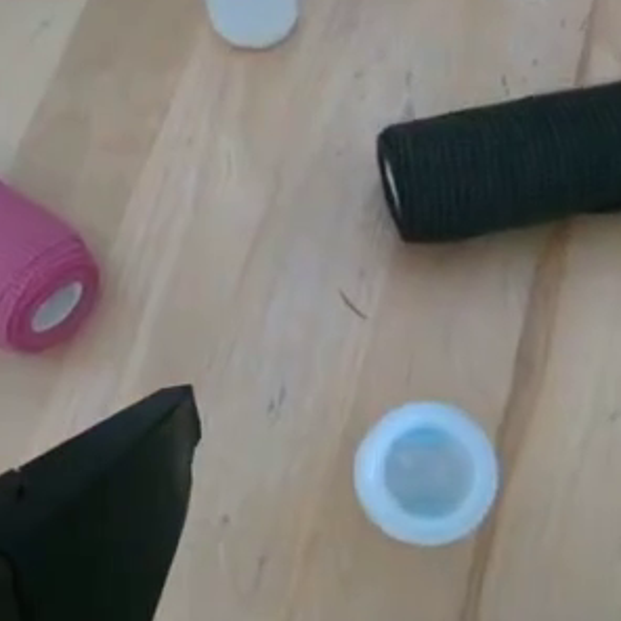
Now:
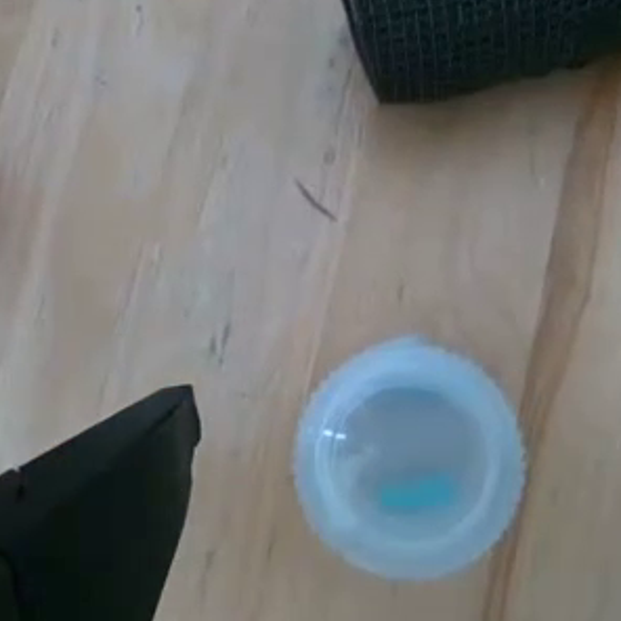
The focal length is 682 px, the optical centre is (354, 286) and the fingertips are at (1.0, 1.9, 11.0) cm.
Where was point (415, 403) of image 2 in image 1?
[428, 442]
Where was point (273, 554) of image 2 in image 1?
[309, 560]
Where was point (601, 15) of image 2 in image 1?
[553, 195]
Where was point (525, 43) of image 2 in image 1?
[504, 207]
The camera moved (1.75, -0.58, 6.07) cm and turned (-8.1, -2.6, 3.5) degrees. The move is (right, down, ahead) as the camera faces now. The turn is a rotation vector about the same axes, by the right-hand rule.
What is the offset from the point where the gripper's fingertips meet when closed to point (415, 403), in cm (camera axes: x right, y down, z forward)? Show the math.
Match in image 1: (428, 442)
Lens distortion: small
Corrected for the turn = (428, 442) rotated by (8.1, 2.6, -3.5) degrees = (464, 338)
Parallax in y = 338 − 403 = -65 px
Pixels from centre = 338 − 286 = 52 px
Depth = (focal length × move down − pixels from centre × move ahead) / parallax = (682 × (-0.58) − 52 × 6.07) / (-65) = (-395.56 − 315.64) / (-65) = -711.2 / (-65) = 10.9 cm
Right of the camera = (x − centre x) × depth / focal length = (415 − 354) × 10.9 / 682 = 1.0 cm
Down from the camera = (y − centre y) × depth / focal length = (403 − 286) × 10.9 / 682 = 1.9 cm
Offset = (right, down, depth) − fingertips = (1.0, 1.9, 10.9) − (1.0, 1.9, 11.0) = (0.0, 0.0, -0.1) cm
If I closed now, would that point be between the fingertips? yes
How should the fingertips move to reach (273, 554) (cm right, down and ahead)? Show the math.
Match in image 1: (309, 560)
Lens distortion: small
Corrected for the turn = (309, 560) rotated by (8.1, 2.6, -3.5) degrees = (355, 454)
Parallax in y = 454 − 554 = -100 px
Pixels from centre = 454 − 286 = 168 px
Depth = (focal length × move down − pixels from centre × move ahead) / parallax = (682 × (-0.58) − 168 × 6.07) / (-100) = (-395.56 − 1019.76) / (-100) = -1415.32 / (-100) = 14.2 cm
Right of the camera = (x − centre x) × depth / focal length = (273 − 354) × 14.2 / 682 = -1.7 cm
Down from the camera = (y − centre y) × depth / focal length = (554 − 286) × 14.2 / 682 = 5.6 cm
Offset = (right, down, depth) − fingertips = (-1.7, 5.6, 14.2) − (1.0, 1.9, 11.0) = (-2.7, 3.7, 3.2) cm
If I closed now, would that point be between the fingertips? no
